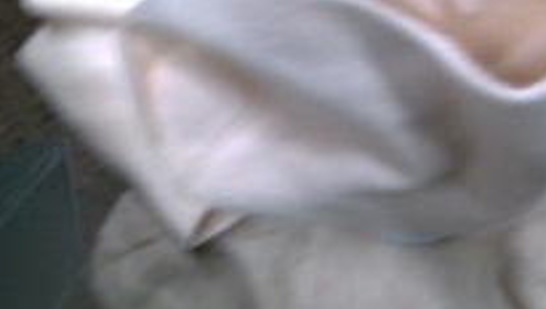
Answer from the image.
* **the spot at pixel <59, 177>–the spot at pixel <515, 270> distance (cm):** 12.1
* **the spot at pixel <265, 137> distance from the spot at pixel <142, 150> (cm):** 3.7
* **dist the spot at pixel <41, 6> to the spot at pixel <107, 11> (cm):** 2.0
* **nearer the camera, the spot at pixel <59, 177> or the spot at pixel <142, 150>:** spot at pixel <59, 177>
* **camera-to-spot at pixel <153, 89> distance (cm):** 16.4
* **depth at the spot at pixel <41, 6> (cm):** 17.0
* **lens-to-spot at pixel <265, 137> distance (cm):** 15.4
